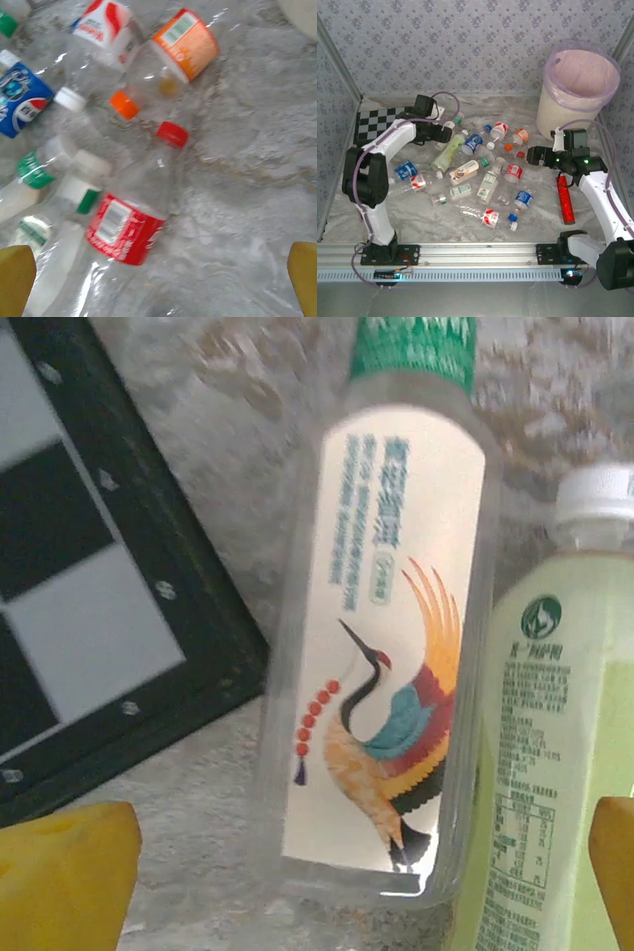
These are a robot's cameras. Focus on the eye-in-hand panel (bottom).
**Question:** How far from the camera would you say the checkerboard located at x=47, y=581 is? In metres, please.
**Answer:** 0.162 metres

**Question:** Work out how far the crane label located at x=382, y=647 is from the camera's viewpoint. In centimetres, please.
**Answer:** 12.7 centimetres

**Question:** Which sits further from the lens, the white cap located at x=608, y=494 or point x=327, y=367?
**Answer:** point x=327, y=367

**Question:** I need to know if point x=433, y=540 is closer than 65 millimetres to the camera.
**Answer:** no

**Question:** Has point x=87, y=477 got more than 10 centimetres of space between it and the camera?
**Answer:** yes

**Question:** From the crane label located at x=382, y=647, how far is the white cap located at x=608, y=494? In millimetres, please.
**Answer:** 83 millimetres

